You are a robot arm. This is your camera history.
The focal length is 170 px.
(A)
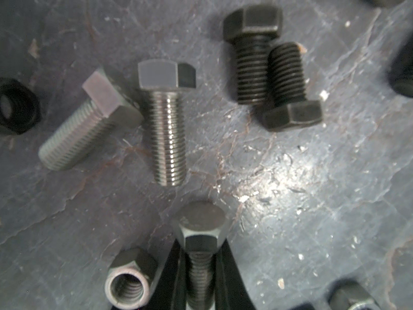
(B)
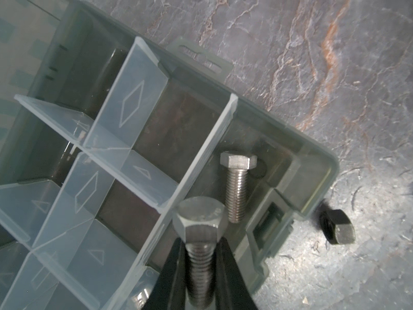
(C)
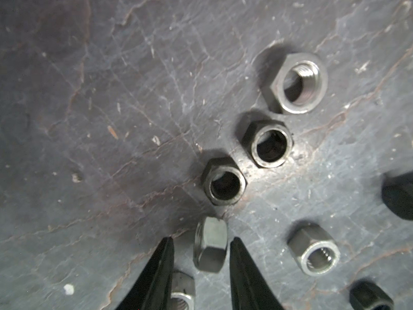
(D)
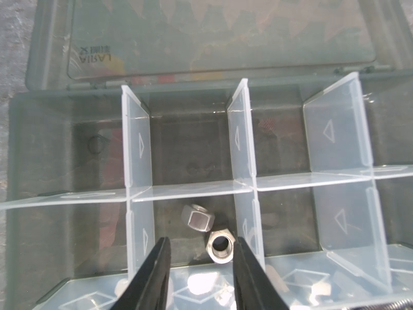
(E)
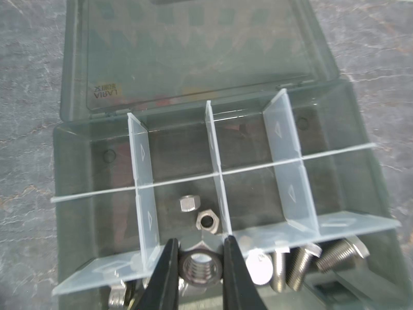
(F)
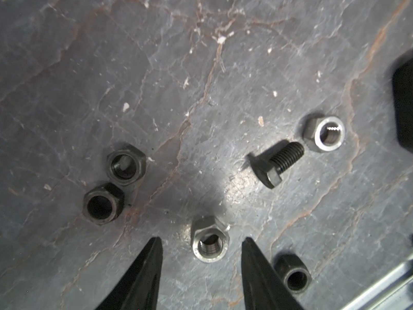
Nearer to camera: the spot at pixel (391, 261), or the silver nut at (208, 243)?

the silver nut at (208, 243)

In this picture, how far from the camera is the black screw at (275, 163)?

about 11.1 centimeters

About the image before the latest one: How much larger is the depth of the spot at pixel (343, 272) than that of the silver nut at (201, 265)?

about 11.6 centimeters

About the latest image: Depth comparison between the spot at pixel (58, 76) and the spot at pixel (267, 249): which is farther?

the spot at pixel (267, 249)

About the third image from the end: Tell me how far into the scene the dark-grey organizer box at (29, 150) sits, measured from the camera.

about 11.2 centimeters

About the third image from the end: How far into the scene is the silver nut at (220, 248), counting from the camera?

about 14.6 centimeters

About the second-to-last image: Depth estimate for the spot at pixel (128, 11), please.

about 22.3 centimeters

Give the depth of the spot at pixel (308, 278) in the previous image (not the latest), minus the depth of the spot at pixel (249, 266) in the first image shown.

9.3 centimeters

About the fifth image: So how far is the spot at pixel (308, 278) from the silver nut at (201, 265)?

about 17.7 centimeters

